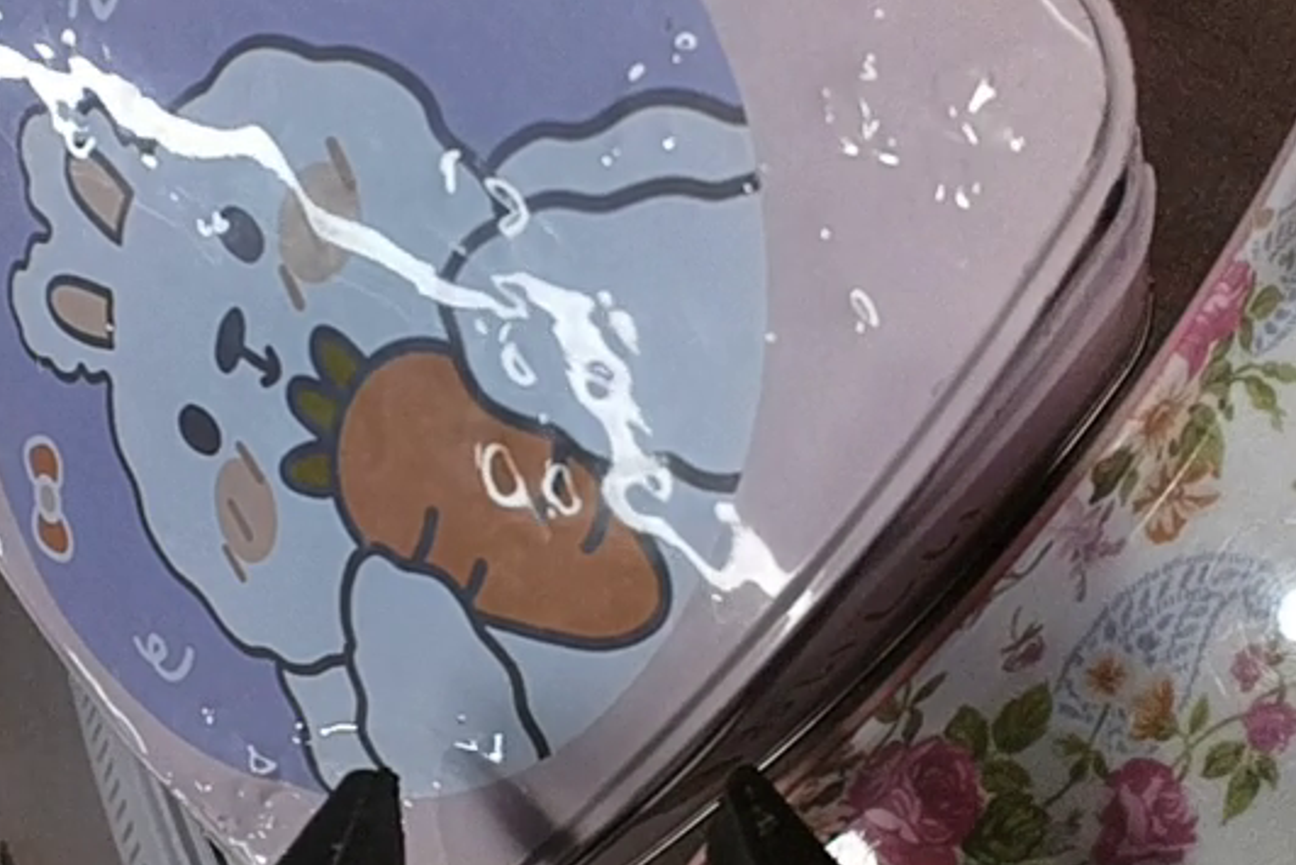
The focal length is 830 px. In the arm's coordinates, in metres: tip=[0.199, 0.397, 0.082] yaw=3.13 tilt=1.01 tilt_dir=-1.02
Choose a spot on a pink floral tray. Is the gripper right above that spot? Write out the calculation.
Pink floral tray: pixel (1092, 737)
Going straight down, the gripper lands at: (572, 802)
Gap right in the image ~ 0.058 m
Gap up in the image ~ -0.001 m
Image right, in the arm's axes = (cos(yaw), sin(yaw)) = (cos(3.13), sin(3.13)) = (-1.000, 0.012)
Image up, in the arm's axes = (-sin(yaw), cos(yaw)) = (-0.012, -1.000)
Move = gap right * image right + gap up * image up = 0.058 * (-1.000, 0.012) + (-0.001) * (-0.012, -1.000) = (-0.058, 0.002) m
New position = tip + move = (0.199, 0.397) + (-0.058, 0.002) = (0.141, 0.399) m
Distance to move = sqrt((-0.058)**2 + 0.002**2) = 0.058 m
Lined up (within 0.02 m)? 0.058 >= 0.02, so no
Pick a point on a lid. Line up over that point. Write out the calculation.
Lid: pixel (464, 205)
Going straight down, the gripper lands at: (572, 802)
Gap right in the image ~ 0.012 m, after correcting for the viewing angle (in raw pixels, the point is left of the landing spot)
Gap up in the image ~ 0.067 m
Image right, in the arm's axes = (cos(yaw), sin(yaw)) = (cos(3.13), sin(3.13)) = (-1.000, 0.012)
Image up, in the arm's axes = (-sin(yaw), cos(yaw)) = (-0.012, -1.000)
Move = gap right * image right + gap up * image up = 0.012 * (-1.000, 0.012) + 0.067 * (-0.012, -1.000) = (-0.013, -0.067) m
New position = tip + move = (0.199, 0.397) + (-0.013, -0.067) = (0.186, 0.330) m
Distance to move = sqrt((-0.013)**2 + (-0.067)**2) = 0.068 m
Lined up to begin with (within 0.02 m)? 0.068 >= 0.02, so no
